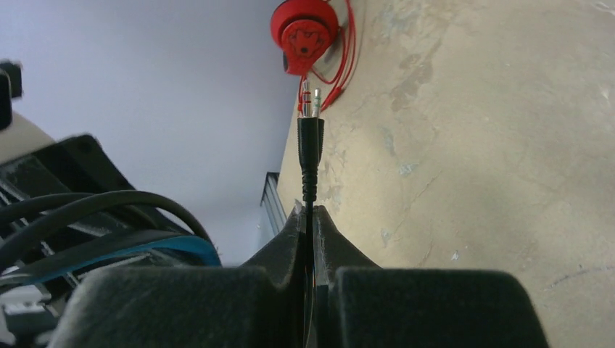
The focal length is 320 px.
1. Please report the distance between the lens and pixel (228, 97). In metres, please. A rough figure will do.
0.57 metres
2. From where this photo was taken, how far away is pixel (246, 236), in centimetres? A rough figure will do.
78 centimetres
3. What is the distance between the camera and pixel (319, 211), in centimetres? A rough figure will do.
13 centimetres
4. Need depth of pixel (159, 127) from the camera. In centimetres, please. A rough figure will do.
57 centimetres
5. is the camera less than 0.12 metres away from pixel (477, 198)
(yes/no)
No
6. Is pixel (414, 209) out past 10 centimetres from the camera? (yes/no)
Yes
